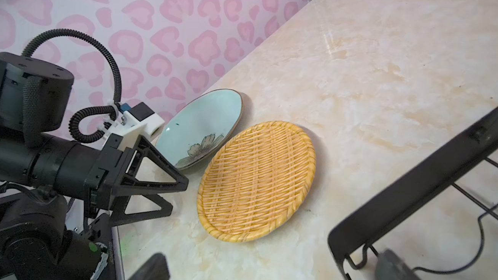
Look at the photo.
Relative to the pale green floral plate at pixel (x=199, y=130), where is the orange woven-look plate at pixel (x=259, y=173) along the camera's left/right, up/down and forward/back axes? right by 12.6 centimeters; down by 5.1 centimeters; back by 14.7 centimeters
If the fingers spread to 12 centimeters, is the orange woven-look plate at pixel (x=259, y=173) narrow enough for them? Answer yes or no. no
